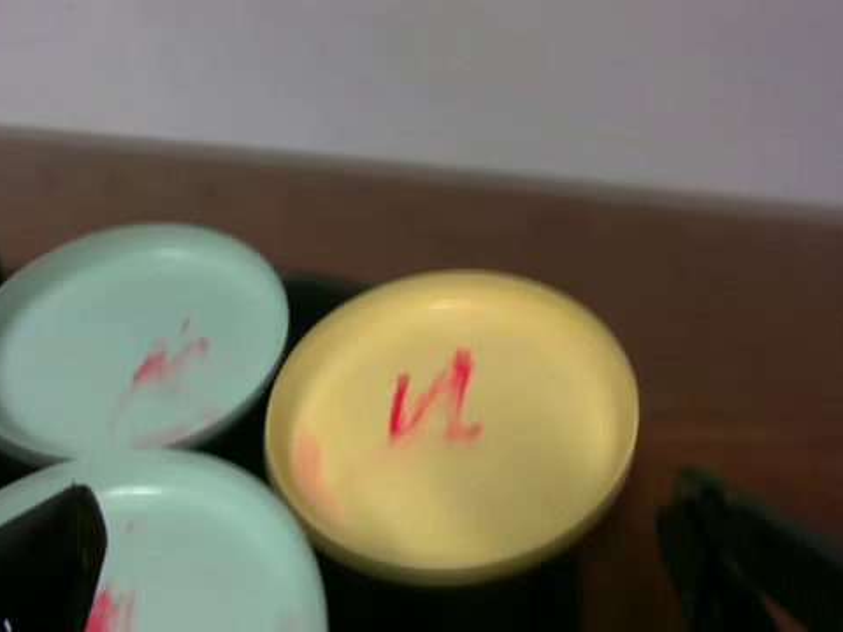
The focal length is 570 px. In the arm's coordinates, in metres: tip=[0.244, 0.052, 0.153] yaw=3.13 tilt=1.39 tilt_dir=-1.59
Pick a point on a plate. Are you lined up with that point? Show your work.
Plate: pixel (452, 409)
Where the gripper would land, going straight down: below the picture
Offset right in the picture ≈ 0.044 m
Offset up in the picture ≈ 0.162 m
Picture right, in the arm's axes = (cos(yaw), sin(yaw)) = (cos(3.13), sin(3.13)) = (-1.000, 0.012)
Picture up, in the arm's axes = (-sin(yaw), cos(yaw)) = (-0.012, -1.000)
Move = offset right × picture right + offset up × picture up = 0.044 × (-1.000, 0.012) + 0.162 × (-0.012, -1.000) = (-0.046, -0.161) m
Target = tip + move = (0.244, 0.052) + (-0.046, -0.161) = (0.198, -0.109) m
Distance to move = √((-0.046)² + (-0.161)²) = 0.167 m
Lined up (within 0.02 m)? 0.167 ≥ 0.02, so no
